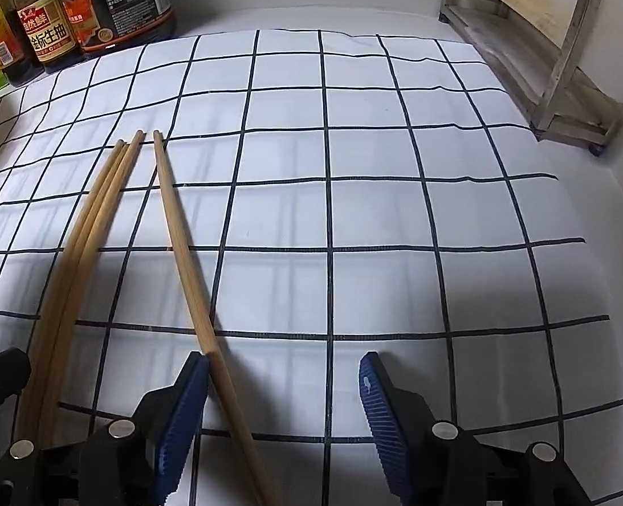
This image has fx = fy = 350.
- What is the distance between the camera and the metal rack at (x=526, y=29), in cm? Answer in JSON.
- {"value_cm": 26.7}
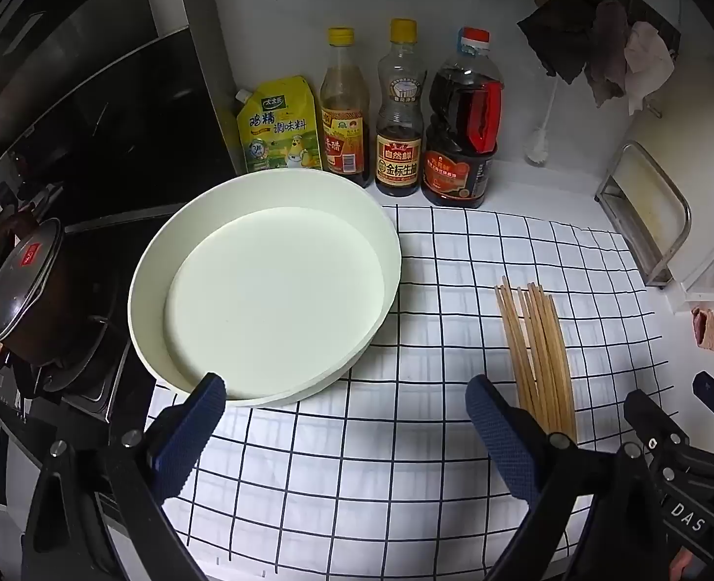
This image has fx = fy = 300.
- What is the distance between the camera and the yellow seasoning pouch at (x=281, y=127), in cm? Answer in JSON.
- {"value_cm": 40.1}
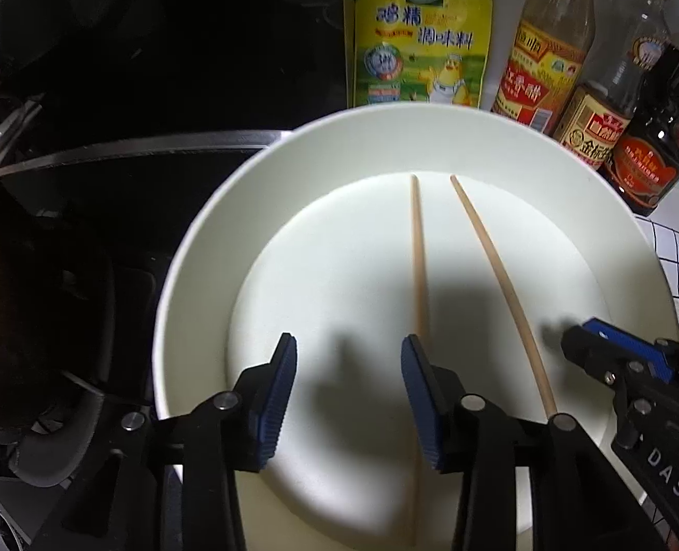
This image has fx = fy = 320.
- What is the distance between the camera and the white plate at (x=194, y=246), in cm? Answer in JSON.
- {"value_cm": 14.5}
